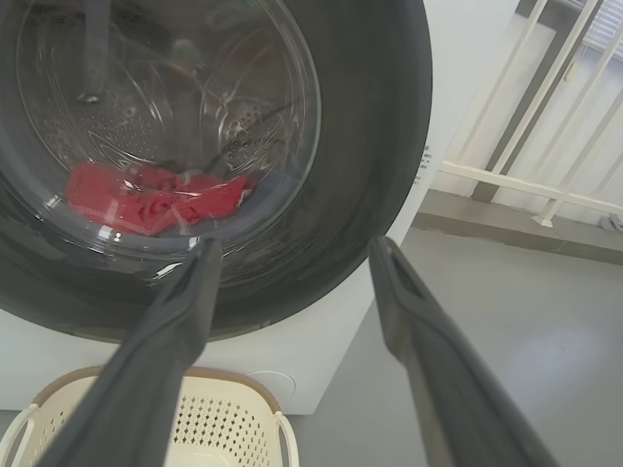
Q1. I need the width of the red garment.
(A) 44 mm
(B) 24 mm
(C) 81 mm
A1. C

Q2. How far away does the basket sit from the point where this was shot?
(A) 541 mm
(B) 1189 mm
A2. A

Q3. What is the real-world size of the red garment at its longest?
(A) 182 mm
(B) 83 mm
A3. A

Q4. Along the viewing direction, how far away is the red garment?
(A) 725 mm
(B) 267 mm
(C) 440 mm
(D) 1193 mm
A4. C

